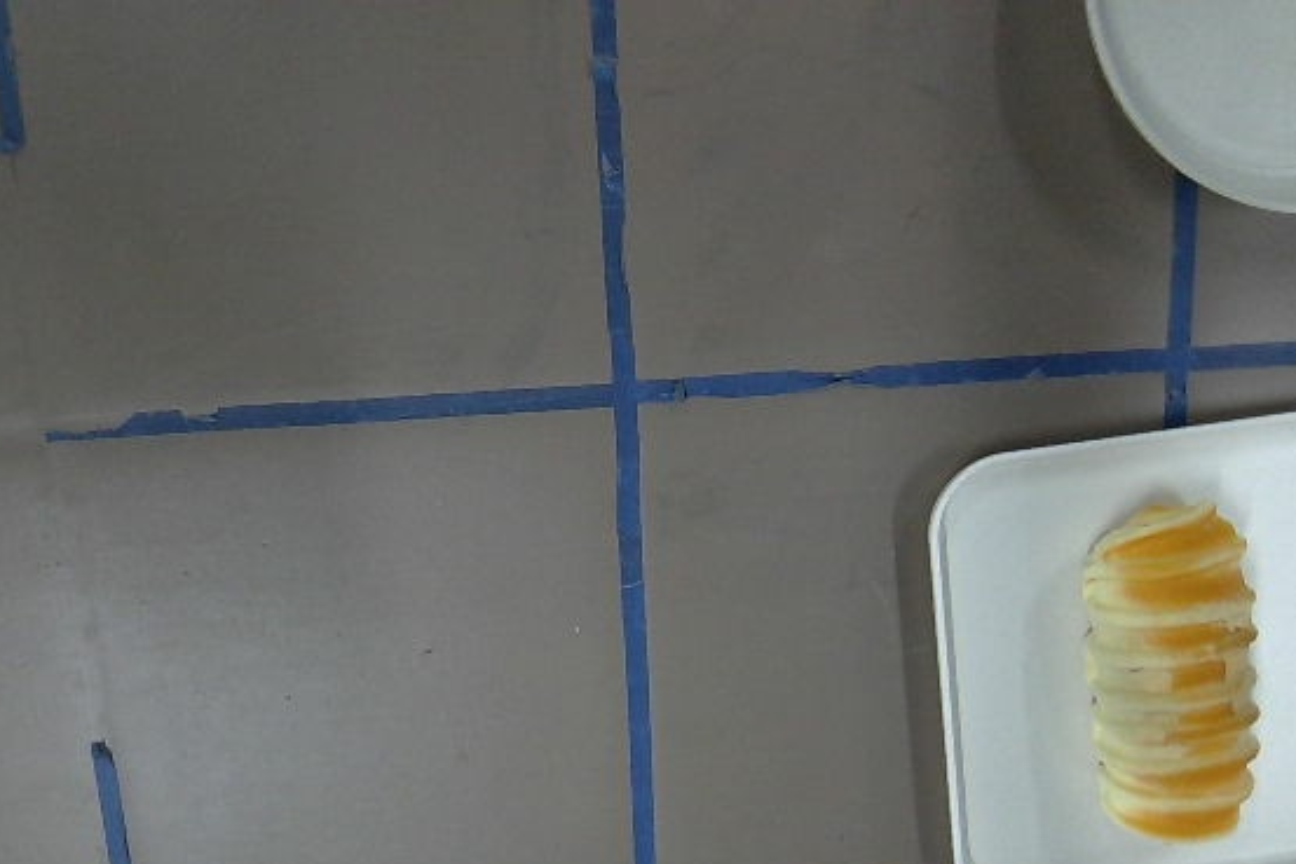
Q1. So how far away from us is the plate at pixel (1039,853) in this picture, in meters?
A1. 0.507 m

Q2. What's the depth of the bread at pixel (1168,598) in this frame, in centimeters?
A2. 44.3 cm

